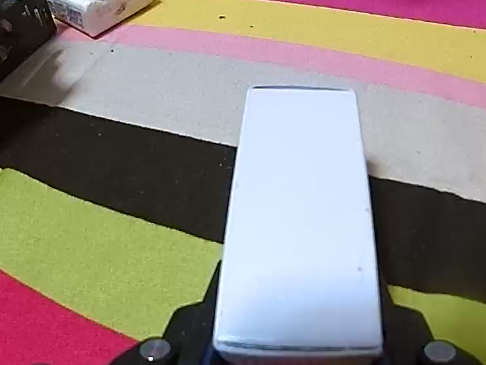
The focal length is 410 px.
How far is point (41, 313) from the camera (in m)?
0.125
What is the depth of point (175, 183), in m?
0.165
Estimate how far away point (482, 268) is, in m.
0.138
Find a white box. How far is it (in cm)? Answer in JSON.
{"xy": [299, 305], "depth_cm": 8.9}
